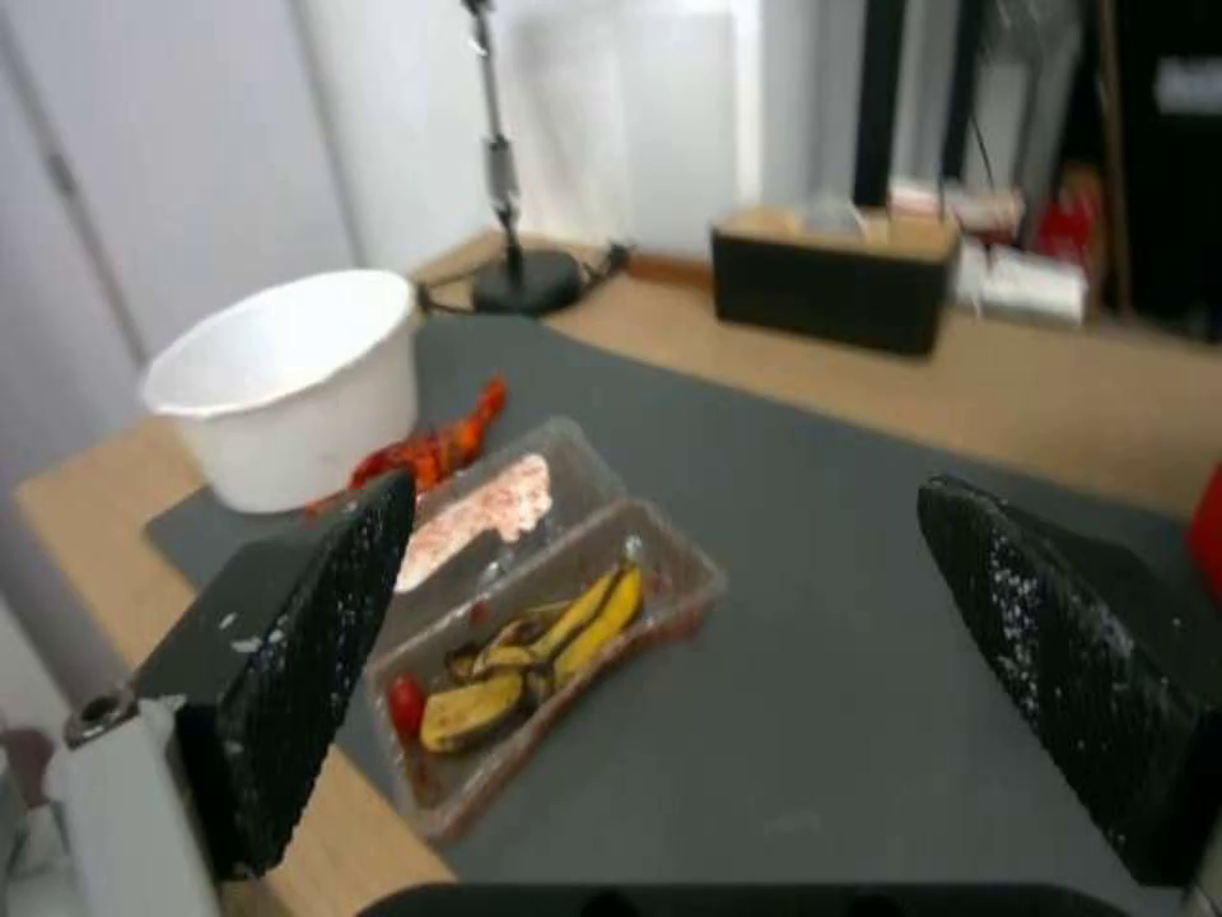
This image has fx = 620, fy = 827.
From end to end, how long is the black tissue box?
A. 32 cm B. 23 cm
B. 23 cm

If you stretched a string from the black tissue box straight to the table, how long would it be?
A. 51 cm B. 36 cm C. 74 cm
C. 74 cm

